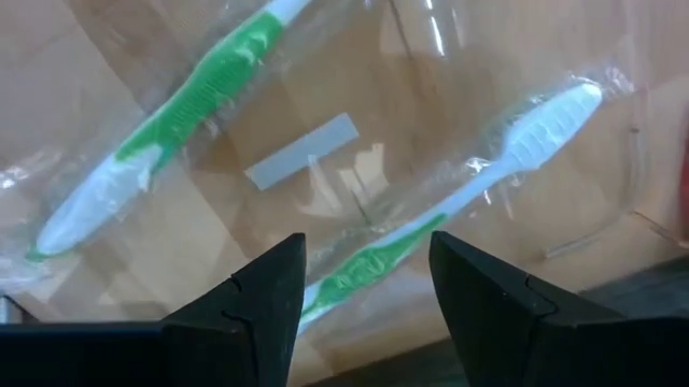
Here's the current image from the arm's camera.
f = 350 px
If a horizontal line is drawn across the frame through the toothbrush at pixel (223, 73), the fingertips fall below it.
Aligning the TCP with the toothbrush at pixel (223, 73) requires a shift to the left.
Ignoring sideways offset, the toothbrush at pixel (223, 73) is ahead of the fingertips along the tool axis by 0.7 centimeters.
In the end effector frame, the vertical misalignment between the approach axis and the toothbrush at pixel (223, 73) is 5.2 centimeters up.
